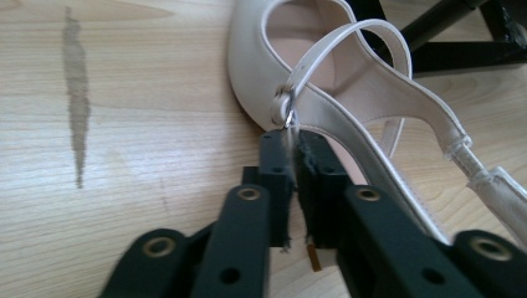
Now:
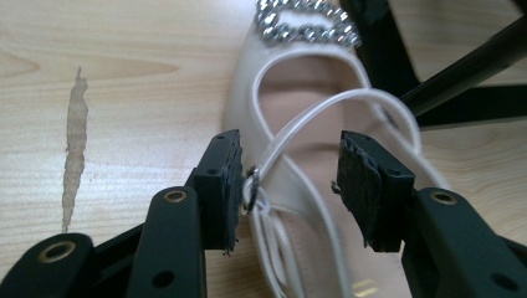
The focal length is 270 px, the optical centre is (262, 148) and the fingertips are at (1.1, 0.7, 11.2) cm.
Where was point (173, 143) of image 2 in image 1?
[177, 87]
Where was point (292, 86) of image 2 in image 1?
[289, 31]
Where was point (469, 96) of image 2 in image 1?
[425, 49]
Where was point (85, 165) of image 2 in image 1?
[90, 109]
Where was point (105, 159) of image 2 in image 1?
[110, 102]
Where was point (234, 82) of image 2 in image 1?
[235, 26]
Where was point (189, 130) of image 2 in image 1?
[192, 75]
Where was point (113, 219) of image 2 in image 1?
[127, 160]
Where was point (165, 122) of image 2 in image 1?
[167, 66]
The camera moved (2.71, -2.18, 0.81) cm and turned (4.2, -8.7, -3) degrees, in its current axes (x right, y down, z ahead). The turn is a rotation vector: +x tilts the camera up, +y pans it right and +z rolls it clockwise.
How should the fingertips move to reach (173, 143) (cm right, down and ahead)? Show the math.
In image 1: (177, 87)
Lens distortion: small
Corrected for the turn = (177, 87) rotated by (-4.2, 8.7, 3) degrees = (224, 106)
Parallax in x = 224 - 173 = 51 px
Pixels from centre = 224 - 262 = -38 px
Depth = (focal length * move right - pixels from centre * move ahead) / parallax = (270 * 2.71 - (-38) * 0.81) / 51 = (731.7 - (-30.78)) / 51 = 762.48 / 51 = 15.0 cm
Right of the camera = (x - centre x) * depth / focal length = (173 - 262) * 15.0 / 270 = -4.9 cm
Down from the camera = (y - centre y) * depth / focal length = (143 - 148) * 15.0 / 270 = -0.3 cm
Offset = (right, down, depth) - fingertips = (-4.9, -0.3, 15.0) - (1.1, 0.7, 11.2) = (-6.0, -1.0, 3.8) cm
Between the fingers? no
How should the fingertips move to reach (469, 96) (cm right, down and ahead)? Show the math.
In image 1: (425, 49)
Lens distortion: small
Corrected for the turn = (425, 49) rotated by (-4.2, 8.7, 3) degrees = (487, 72)
Parallax in y = 72 - 96 = -24 px
Pixels from centre = 72 - 148 = -76 px
Depth = (focal length * move down - pixels from centre * move ahead) / parallax = (270 * (-2.18) - (-76) * 0.81) / (-24) = (-588.6 - (-61.56)) / (-24) = -527.04 / (-24) = 22.0 cm
Right of the camera ≈ 17.1 cm
Down from the camera ≈ -4.3 cm
Offset = (right, down, depth) - fingertips = (17.1, -4.3, 22.0) - (1.1, 0.7, 11.2) = (16.0, -5.0, 10.8) cm
Between the fingers? no
